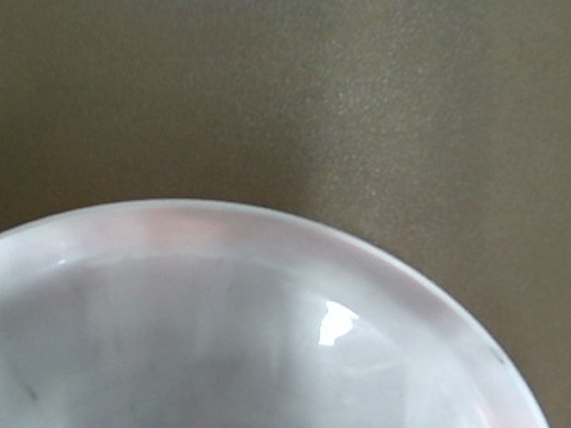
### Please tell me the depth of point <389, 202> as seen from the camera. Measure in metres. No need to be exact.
Approx. 0.16 m

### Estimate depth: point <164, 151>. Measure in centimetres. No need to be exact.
Approx. 15 cm

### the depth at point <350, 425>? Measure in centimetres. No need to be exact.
Approx. 15 cm

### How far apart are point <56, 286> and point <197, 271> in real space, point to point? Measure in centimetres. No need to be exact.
Approx. 3 cm

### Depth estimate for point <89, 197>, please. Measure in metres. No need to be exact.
Approx. 0.15 m

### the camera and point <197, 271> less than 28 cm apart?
Yep

